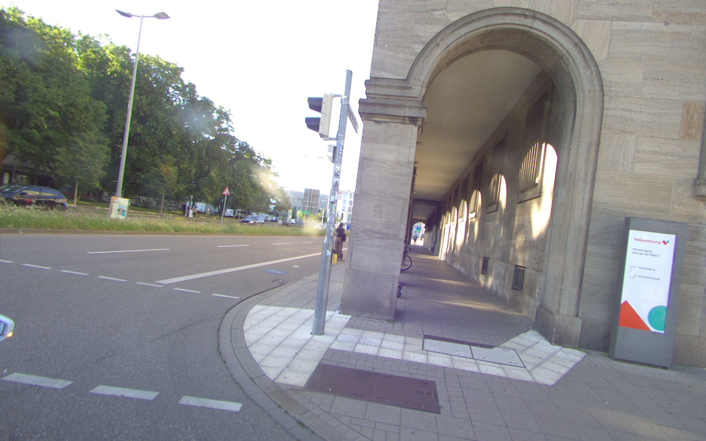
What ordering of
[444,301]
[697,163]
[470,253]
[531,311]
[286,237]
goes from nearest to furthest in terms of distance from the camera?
[697,163]
[531,311]
[444,301]
[470,253]
[286,237]

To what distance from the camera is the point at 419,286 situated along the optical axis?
395 inches

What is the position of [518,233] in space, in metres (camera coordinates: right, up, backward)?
(3.86, -0.08, -8.56)

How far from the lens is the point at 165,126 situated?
41.7 metres

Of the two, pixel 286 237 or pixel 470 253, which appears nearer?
pixel 470 253

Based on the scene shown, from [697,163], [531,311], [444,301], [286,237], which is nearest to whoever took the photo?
[697,163]

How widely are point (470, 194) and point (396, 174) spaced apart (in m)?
11.7

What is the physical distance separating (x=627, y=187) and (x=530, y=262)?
2423mm

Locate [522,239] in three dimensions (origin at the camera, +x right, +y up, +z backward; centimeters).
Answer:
(378, -18, -815)

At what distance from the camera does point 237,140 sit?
7425cm

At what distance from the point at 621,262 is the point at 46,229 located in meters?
14.5

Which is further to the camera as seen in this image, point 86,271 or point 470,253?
point 470,253

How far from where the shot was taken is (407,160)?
5871mm

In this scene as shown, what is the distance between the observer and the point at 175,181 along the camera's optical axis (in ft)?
135

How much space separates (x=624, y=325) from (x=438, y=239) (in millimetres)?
28441

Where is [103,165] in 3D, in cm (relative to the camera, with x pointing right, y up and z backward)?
(-2541, 634, -3675)

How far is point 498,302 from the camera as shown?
342 inches

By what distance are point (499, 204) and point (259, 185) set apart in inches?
2580

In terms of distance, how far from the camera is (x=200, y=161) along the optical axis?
55.6 m

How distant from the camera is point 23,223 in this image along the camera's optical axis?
10496 mm

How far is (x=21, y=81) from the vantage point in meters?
26.9

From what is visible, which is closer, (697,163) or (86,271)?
(697,163)

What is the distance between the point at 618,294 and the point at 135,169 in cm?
5147
